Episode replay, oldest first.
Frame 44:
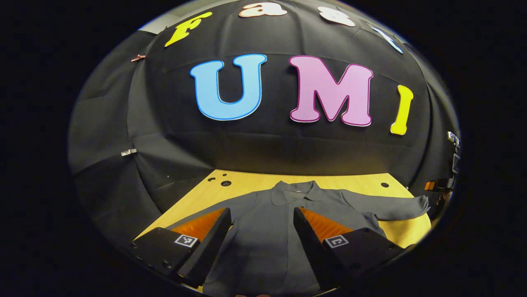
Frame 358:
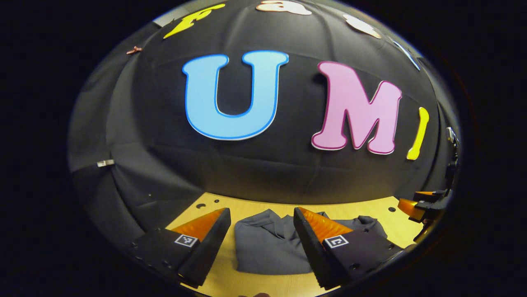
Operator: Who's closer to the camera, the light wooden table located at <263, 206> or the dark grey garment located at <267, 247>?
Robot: the dark grey garment
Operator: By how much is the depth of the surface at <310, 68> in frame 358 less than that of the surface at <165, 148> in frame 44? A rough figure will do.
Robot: 14in
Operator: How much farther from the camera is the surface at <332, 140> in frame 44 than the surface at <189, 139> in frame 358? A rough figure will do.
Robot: 3in
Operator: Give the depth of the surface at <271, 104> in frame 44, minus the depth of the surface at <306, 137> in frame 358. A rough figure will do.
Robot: 4in
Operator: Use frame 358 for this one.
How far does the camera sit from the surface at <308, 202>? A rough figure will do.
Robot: 20in
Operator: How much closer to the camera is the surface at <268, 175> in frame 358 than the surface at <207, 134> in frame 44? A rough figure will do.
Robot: 6in
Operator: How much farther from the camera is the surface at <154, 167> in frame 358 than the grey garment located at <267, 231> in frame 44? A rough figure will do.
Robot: 6in
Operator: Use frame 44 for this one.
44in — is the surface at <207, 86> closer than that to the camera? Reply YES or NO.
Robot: YES
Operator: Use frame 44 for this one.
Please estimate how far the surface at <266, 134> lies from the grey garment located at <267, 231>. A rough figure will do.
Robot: 16in
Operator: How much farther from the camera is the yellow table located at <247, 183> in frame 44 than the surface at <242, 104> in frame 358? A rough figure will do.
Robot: 11in
